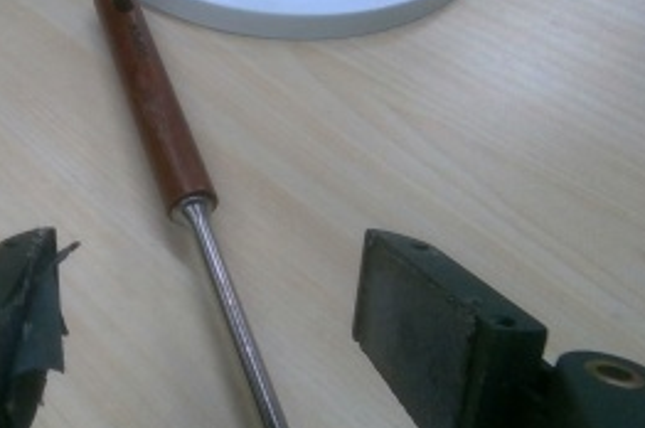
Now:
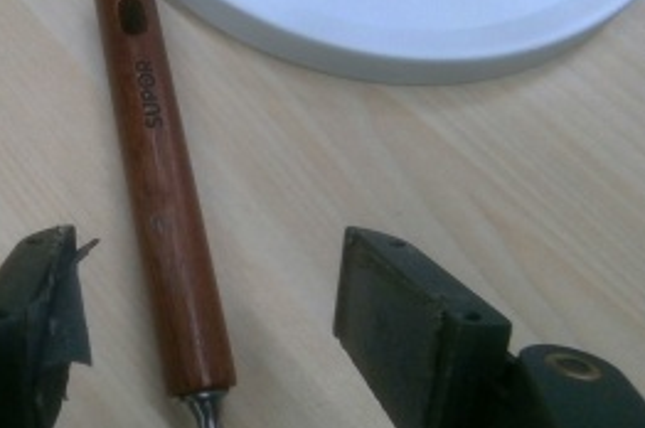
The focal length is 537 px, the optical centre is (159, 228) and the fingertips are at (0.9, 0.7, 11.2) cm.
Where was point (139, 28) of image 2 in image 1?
[128, 7]
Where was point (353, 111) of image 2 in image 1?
[284, 57]
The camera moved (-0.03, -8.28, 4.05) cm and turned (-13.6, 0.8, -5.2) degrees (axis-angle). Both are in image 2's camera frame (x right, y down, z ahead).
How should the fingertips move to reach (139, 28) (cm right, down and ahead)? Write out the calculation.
In image 1: (128, 7)
Lens distortion: small
Without the rotation = (128, 7) rotated by (13.6, -0.8, 5.2) degrees = (145, -164)
Parallax in y = -164 − 28 = -192 px
Pixels from centre = -164 − 228 = -392 px
Depth = (focal length × move down − pixels from centre × move ahead) ÷ parallax = (537 × (-8.28) − (-392) × 4.05) ÷ (-192) = (-4446.36 − (-1587.6)) ÷ (-192) = -2858.76 ÷ (-192) = 14.9 cm
Right of the camera = (x − centre x) × depth ÷ focal length = (139 − 159) × 14.9 ÷ 537 = -0.6 cm
Down from the camera = (y − centre y) × depth ÷ focal length = (28 − 228) × 14.9 ÷ 537 = -5.5 cm
From the fingertips = (right, down, depth) − fingertips = (-0.6, -5.5, 14.9) − (0.9, 0.7, 11.2) = (-1.5, -6.2, 3.7) cm
Between the fingers? no
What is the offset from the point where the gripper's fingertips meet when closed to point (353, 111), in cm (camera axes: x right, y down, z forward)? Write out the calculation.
In image 1: (284, 57)
Lens distortion: small
Without the rotation = (284, 57) rotated by (13.6, -0.8, 5.2) degrees = (312, -83)
Parallax in y = -83 − 111 = -194 px
Pixels from centre = -83 − 228 = -311 px
Depth = (focal length × move down − pixels from centre × move ahead) ÷ parallax = (537 × (-8.28) − (-311) × 4.05) ÷ (-194) = (-4446.36 − (-1259.55)) ÷ (-194) = -3186.81 ÷ (-194) = 16.4 cm
Right of the camera = (x − centre x) × depth ÷ focal length = (353 − 159) × 16.4 ÷ 537 = 5.9 cm
Down from the camera = (y − centre y) × depth ÷ focal length = (111 − 228) × 16.4 ÷ 537 = -3.6 cm
From the fingertips = (right, down, depth) − fingertips = (5.9, -3.6, 16.4) − (0.9, 0.7, 11.2) = (5.0, -4.3, 5.2) cm
Between the fingers? no
